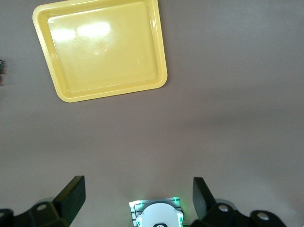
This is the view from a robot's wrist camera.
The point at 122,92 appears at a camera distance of 56.0 cm.
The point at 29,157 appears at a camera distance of 63.4 cm.
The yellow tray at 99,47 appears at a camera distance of 53.4 cm.
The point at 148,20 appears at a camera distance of 51.7 cm.
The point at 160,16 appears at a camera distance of 51.3 cm.
